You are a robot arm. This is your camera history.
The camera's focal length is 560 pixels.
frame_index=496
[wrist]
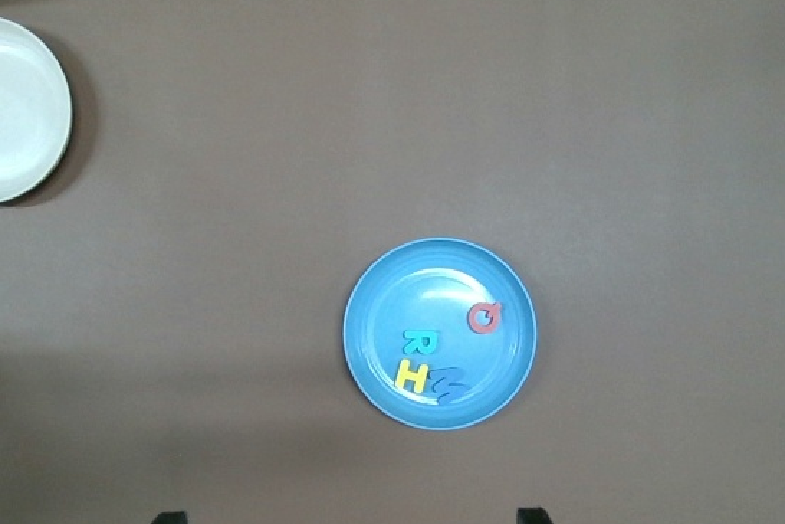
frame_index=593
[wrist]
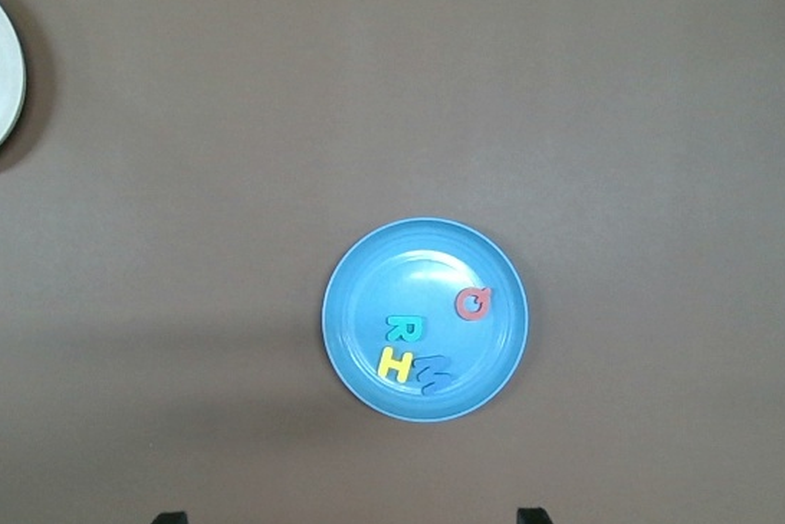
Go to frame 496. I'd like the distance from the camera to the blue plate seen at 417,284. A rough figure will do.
23 in

